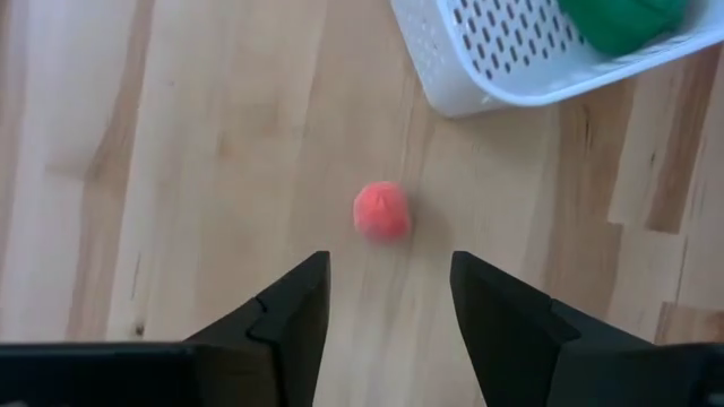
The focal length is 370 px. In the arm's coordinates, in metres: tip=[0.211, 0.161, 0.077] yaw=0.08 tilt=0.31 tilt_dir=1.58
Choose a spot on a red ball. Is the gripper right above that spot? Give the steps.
Red ball: pixel (380, 213)
Going straight down, the gripper lands at: (380, 236)
Offset right in the image ~ -0.001 m
Offset up in the image ~ 0.013 m
Image right, in the arm's axes = (cos(yaw), sin(yaw)) = (cos(0.08), sin(0.08)) = (0.997, 0.080)
Image up, in the arm's axes = (-sin(yaw), cos(yaw)) = (-0.080, 0.997)
Move = offset right * image right + offset up * image up = -0.001 * (0.997, 0.080) + 0.013 * (-0.080, 0.997) = (-0.002, 0.013) m
Target = tip + move = (0.211, 0.161) + (-0.002, 0.013) = (0.209, 0.174) m
Length of the move = sqrt((-0.002)**2 + 0.013**2) = 0.013 m
Lined up (within 0.02 m)? 0.013 < 0.02, so yes
